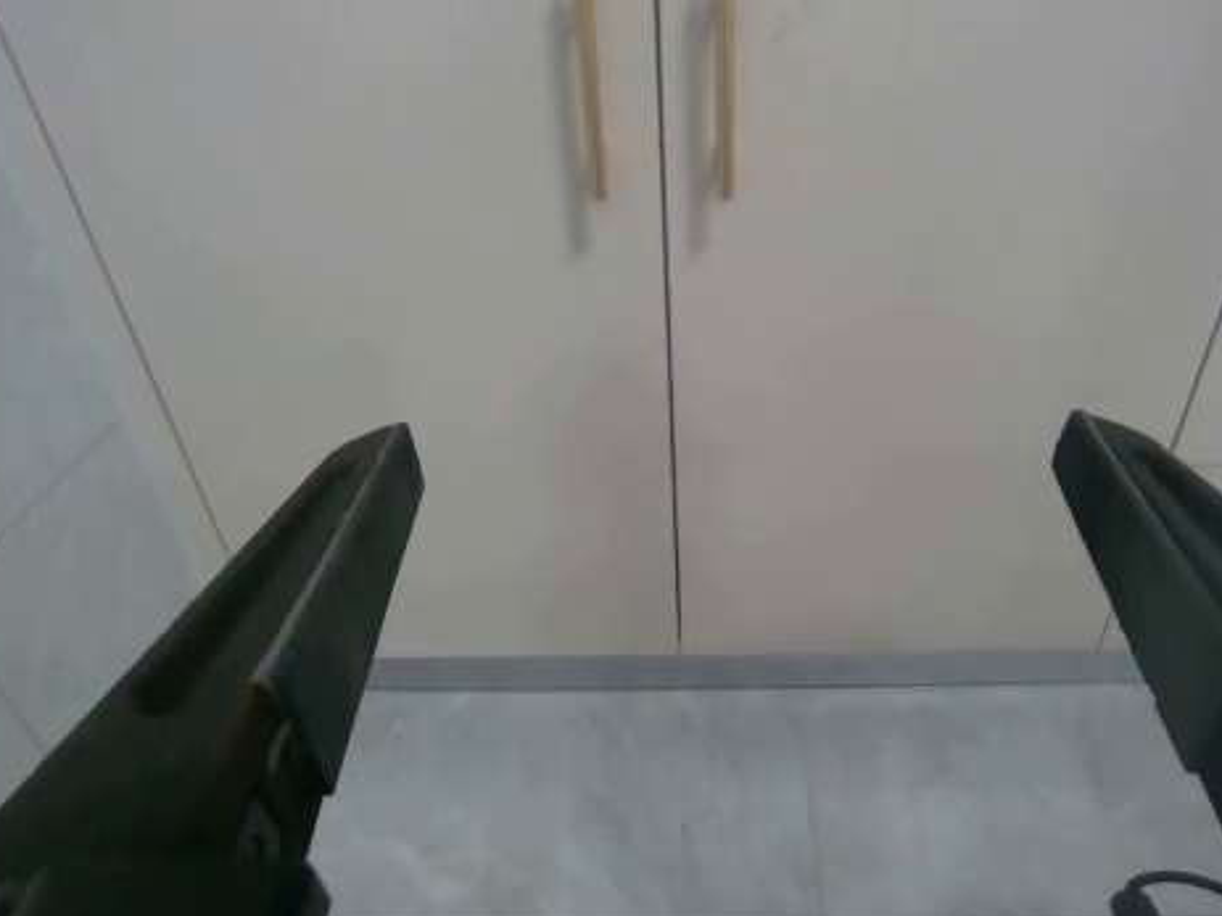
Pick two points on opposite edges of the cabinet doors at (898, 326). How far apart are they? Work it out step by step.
Physical size: about 39.8 cm
Opposite edges: (676, 326), (1210, 326)
Apparent size = 1210 - 676 = 534 px
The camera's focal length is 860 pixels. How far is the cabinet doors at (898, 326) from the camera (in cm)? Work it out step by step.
Distance from the camera = focal length * physical size / apparent size = 860 * 39.8 / 534 = 64.1 cm
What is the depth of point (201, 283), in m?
0.606
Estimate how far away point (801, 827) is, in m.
0.843
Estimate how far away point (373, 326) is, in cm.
62.9
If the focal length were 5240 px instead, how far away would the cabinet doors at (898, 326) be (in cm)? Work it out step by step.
Distance from the camera = focal length * physical size / apparent size = 5240 * 39.8 / 534 = 390.5 cm
